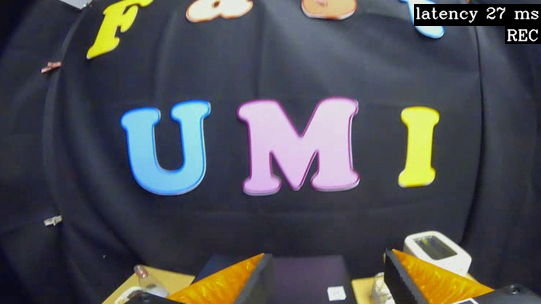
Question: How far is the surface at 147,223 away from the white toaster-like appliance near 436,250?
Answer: Approx. 37.3 inches

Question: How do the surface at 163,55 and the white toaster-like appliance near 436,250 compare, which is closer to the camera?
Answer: The white toaster-like appliance near 436,250

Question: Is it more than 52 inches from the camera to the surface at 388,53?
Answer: No

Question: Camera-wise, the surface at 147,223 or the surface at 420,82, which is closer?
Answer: The surface at 420,82

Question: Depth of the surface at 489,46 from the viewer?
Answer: Approx. 23.0 inches

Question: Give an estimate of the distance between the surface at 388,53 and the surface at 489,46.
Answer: Approx. 21.1 inches

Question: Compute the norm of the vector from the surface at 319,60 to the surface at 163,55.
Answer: Approx. 21.6 inches

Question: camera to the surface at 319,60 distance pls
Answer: Approx. 27.4 inches

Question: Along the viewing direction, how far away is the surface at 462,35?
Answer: Approx. 25.1 inches

